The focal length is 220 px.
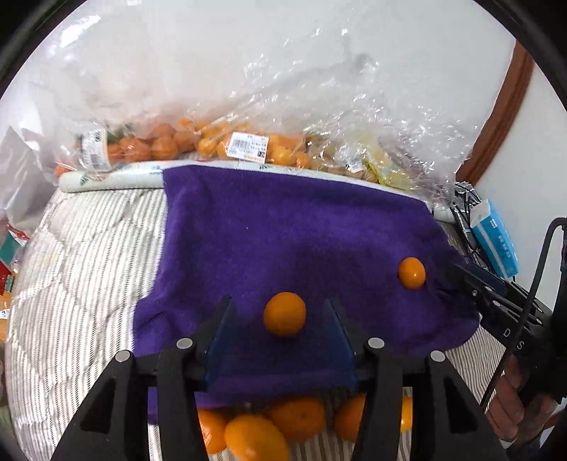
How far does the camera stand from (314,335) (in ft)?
0.55

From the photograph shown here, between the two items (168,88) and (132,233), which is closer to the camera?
(132,233)

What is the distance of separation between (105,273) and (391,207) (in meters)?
0.35

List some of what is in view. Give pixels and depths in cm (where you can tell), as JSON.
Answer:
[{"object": "bed cover", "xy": [84, 262]}, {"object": "purple towel", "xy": [283, 231], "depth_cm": 22.7}, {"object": "orange", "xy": [284, 314], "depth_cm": 14.9}]

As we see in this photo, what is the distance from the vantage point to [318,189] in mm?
247

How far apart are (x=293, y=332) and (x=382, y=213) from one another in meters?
0.21

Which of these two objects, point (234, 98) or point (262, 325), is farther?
point (234, 98)

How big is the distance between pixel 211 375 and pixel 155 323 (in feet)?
0.24

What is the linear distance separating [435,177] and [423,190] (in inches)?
1.28

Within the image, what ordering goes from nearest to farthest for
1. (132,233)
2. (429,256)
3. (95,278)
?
1. (95,278)
2. (132,233)
3. (429,256)

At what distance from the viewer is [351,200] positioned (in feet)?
0.86

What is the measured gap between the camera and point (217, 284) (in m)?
0.17

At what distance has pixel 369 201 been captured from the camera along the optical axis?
0.876ft

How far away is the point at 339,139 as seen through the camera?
28.6cm

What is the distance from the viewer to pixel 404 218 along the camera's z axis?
0.28 m

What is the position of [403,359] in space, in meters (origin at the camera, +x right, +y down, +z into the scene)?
(0.049, 0.044, 0.067)

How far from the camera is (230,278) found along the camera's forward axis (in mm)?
182

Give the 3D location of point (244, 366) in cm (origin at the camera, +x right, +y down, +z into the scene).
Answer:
(-2.6, 8.8, 14.1)
